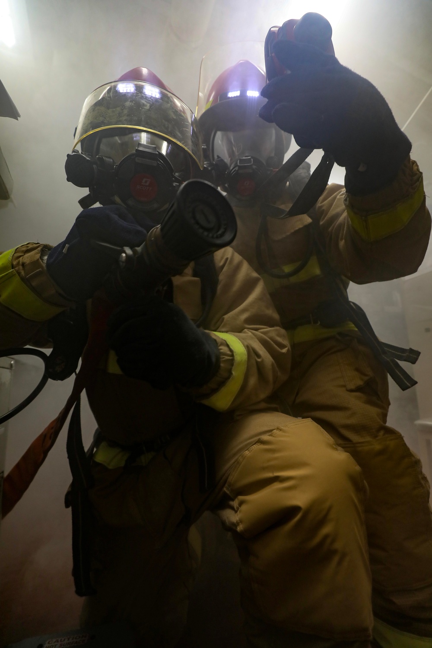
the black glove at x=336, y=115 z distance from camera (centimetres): 60.3
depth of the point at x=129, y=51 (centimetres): 122.5
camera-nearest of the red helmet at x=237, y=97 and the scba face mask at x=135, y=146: scba face mask
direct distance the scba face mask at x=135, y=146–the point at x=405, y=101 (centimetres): 84.5
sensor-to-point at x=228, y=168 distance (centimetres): 96.6
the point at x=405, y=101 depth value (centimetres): 117.6
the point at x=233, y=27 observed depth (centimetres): 124.5
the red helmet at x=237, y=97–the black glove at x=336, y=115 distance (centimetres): 53.2
